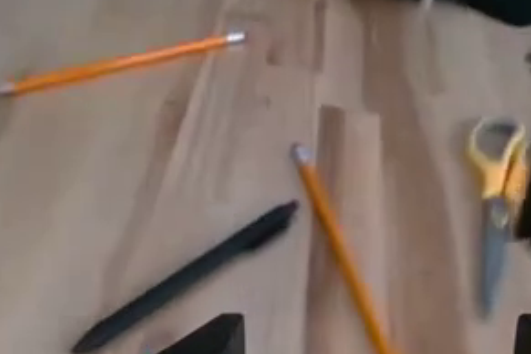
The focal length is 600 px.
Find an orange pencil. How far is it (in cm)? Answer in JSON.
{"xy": [84, 72], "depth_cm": 38.9}
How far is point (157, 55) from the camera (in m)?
0.42
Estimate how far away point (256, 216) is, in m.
0.34
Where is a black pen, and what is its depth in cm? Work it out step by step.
Position in the image: (258, 234)
Edge pixels: (74, 353), (296, 208)
Apparent span = sqrt((296 - 74)^2 + (353 - 208)^2) = 265 px
Actual span: about 14.0 cm
Depth = focal length * actual span / apparent span = 600 * 14.0 / 265 = 31.7 cm
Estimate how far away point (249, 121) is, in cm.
39.6
